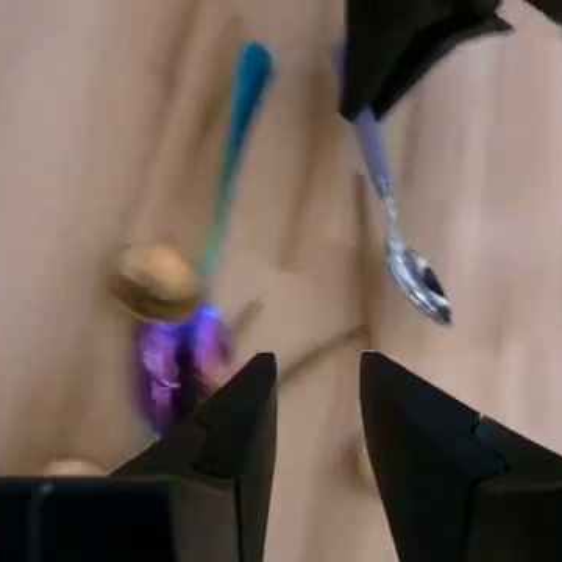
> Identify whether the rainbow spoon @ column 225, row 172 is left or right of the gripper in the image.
left
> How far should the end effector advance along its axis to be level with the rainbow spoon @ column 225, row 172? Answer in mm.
154
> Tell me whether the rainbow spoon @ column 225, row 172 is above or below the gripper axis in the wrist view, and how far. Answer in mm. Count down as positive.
-21
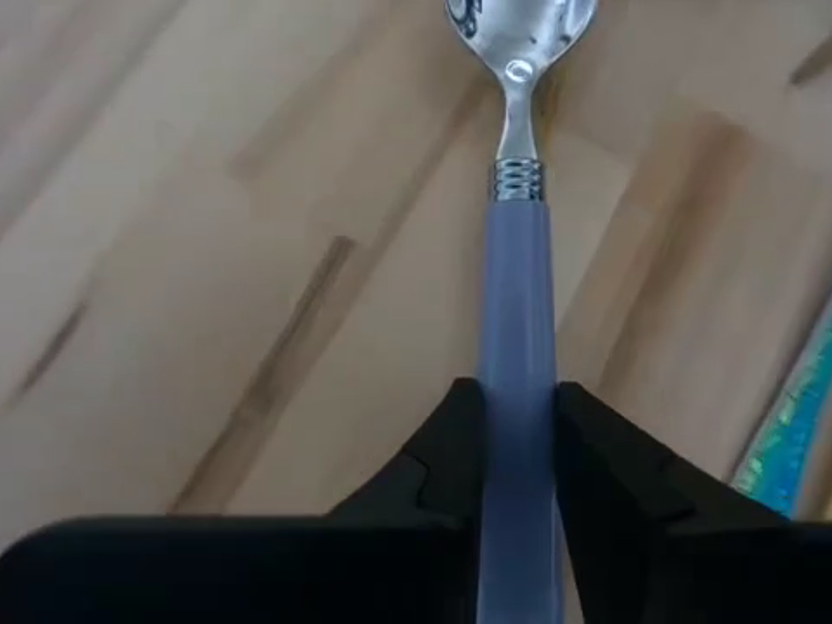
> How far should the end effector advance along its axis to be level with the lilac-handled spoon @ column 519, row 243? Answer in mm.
20
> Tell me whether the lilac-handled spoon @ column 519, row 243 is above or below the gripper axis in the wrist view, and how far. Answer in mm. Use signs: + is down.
-30
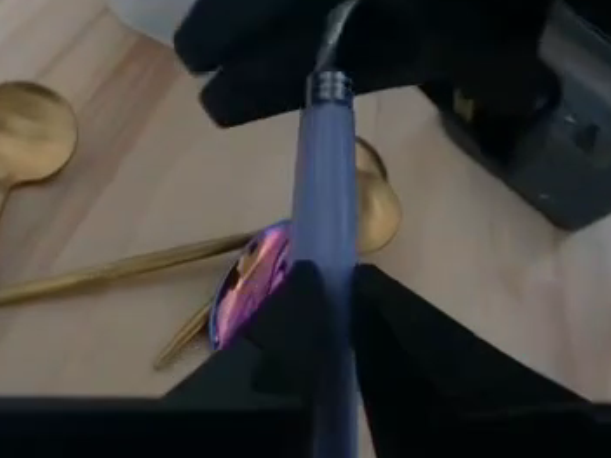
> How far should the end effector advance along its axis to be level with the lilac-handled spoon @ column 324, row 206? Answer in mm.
11
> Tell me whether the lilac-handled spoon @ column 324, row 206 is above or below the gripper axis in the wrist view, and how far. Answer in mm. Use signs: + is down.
-14
